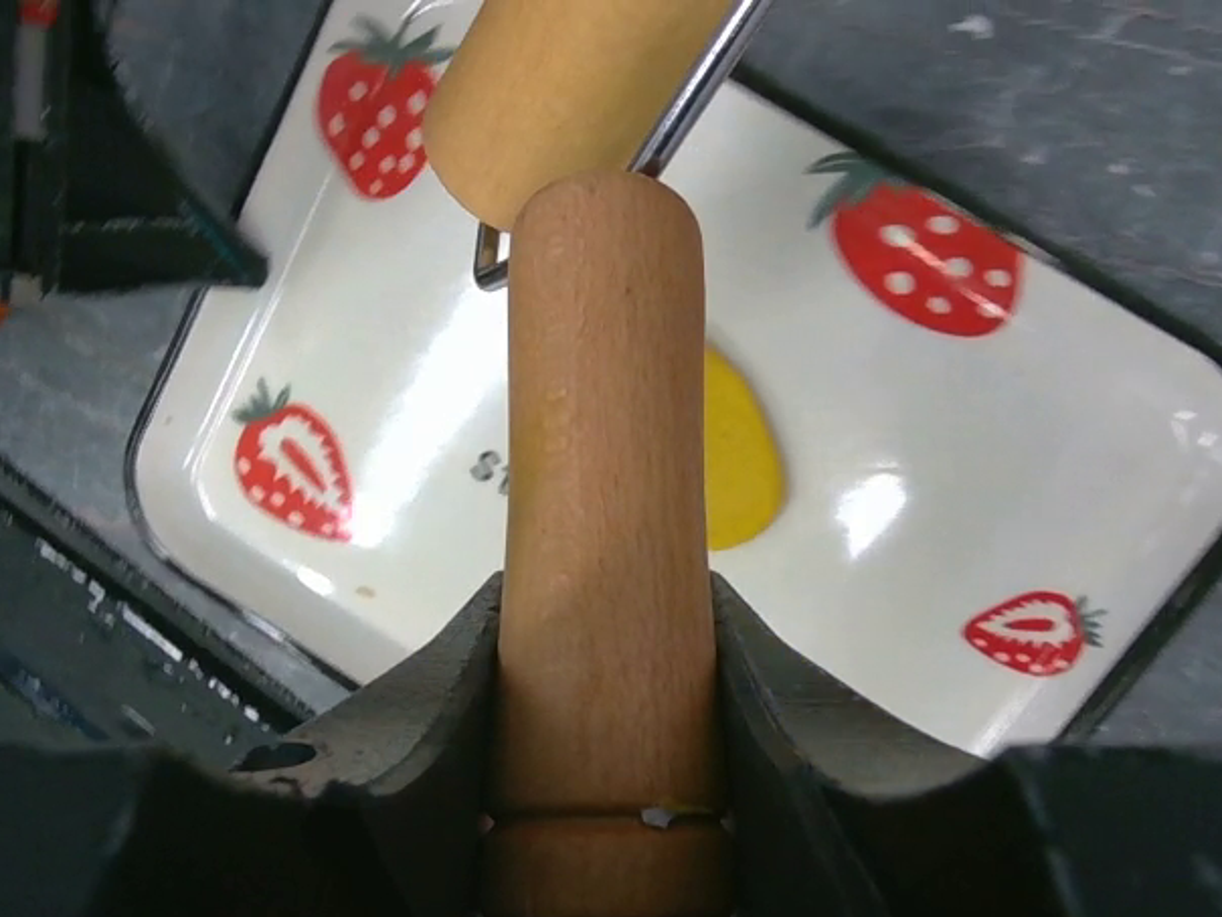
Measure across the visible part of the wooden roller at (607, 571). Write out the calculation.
True span ≈ 2.6 cm
Opposite edges: (506, 571), (707, 571)
Apparent span = 707 - 506 = 201 px
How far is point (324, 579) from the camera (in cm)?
34.8
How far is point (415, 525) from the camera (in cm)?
33.8
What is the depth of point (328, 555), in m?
0.35
